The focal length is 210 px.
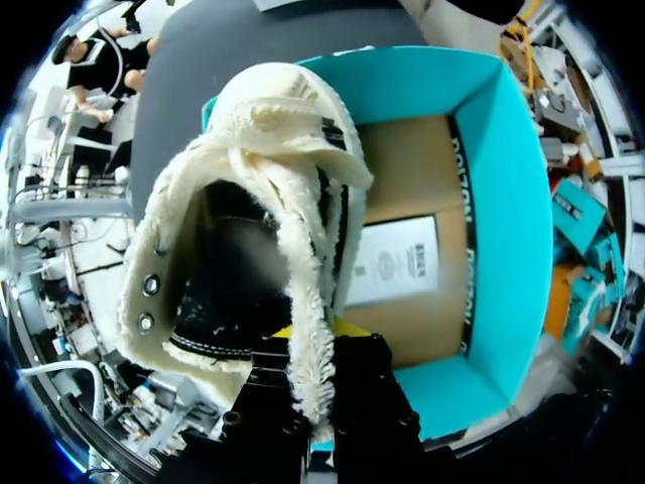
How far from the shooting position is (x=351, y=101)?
7.59 inches

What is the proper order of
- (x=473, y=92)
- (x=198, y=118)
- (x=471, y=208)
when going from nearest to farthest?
(x=473, y=92) < (x=471, y=208) < (x=198, y=118)

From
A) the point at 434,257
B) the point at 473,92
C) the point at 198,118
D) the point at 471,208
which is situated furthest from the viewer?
the point at 198,118

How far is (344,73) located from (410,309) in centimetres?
30.2

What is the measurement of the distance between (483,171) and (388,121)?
0.471 feet

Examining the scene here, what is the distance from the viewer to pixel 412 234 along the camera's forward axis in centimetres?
27.2

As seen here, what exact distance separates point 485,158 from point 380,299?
0.23 metres

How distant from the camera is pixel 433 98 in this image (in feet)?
0.61

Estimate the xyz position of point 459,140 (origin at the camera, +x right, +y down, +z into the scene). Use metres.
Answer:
(0.182, -0.132, 0.222)

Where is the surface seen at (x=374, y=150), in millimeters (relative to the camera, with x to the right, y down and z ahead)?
(68, -118, 265)

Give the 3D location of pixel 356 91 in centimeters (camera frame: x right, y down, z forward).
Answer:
(3.2, -14.5, 17.2)

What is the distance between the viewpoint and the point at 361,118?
0.792ft

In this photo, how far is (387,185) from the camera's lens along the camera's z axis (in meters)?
0.27

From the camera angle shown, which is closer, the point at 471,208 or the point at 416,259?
the point at 471,208

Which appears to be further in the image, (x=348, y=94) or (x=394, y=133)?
(x=394, y=133)

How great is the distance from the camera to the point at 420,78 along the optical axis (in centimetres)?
14.7

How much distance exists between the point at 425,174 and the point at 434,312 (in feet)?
0.65

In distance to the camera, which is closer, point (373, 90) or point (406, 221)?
point (373, 90)

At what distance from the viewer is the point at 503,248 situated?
17.9cm

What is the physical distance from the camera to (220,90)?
285 mm

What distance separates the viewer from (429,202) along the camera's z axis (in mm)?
262

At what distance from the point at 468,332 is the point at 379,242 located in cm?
20.7

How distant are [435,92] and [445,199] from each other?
0.473 feet
